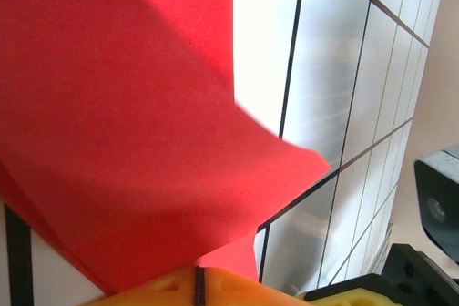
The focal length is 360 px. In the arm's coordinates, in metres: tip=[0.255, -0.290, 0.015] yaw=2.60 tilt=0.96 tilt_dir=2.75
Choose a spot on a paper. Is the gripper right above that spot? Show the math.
Paper: at (87, 95)
Spot straight below the gripper: (178, 273)
Error right in the picture ≈ -0.024 m
Error up in the picture ≈ 0.052 m
Picture right, in the arm's axes = (cos(yaw), sin(yaw)) = (cos(2.60), sin(2.60)) = (-0.857, 0.516)
Picture up, in the arm's axes = (-sin(yaw), cos(yaw)) = (-0.516, -0.857)
Move = error right × picture right + error up × picture up = -0.024 × (-0.857, 0.516) + 0.052 × (-0.516, -0.857) = (-0.006, -0.057) m
Goal = tip + move = (0.255, -0.290) + (-0.006, -0.057) = (0.249, -0.347) m
Length of the move = √((-0.006)² + (-0.057)²) = 0.057 m
Lined up (within 0.02 m)? 0.057 ≥ 0.02, so no
